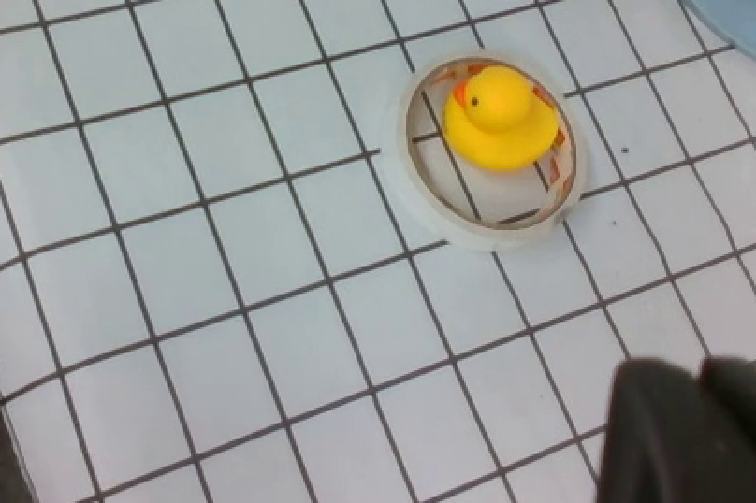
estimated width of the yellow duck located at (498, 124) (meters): 0.048
